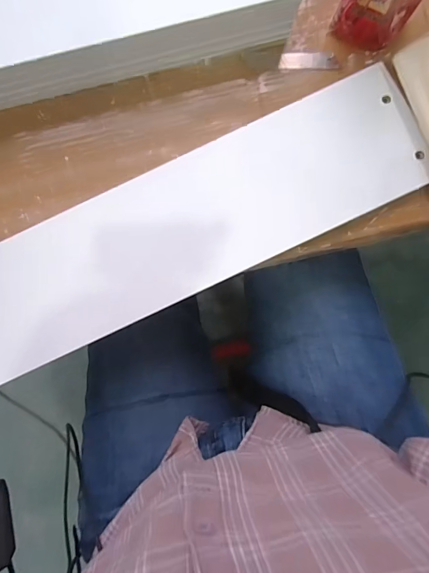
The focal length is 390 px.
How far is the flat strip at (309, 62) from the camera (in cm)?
40.2
